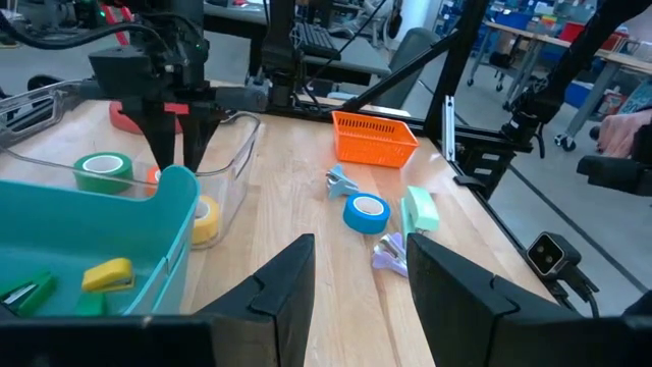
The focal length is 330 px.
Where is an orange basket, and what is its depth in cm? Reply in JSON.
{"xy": [377, 142], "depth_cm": 58.9}
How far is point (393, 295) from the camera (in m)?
0.362
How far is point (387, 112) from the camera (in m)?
0.851
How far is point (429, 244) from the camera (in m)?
0.095
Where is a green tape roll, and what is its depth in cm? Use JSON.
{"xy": [109, 163], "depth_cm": 41.6}
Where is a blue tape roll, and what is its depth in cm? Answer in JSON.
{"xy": [368, 212], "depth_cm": 44.3}
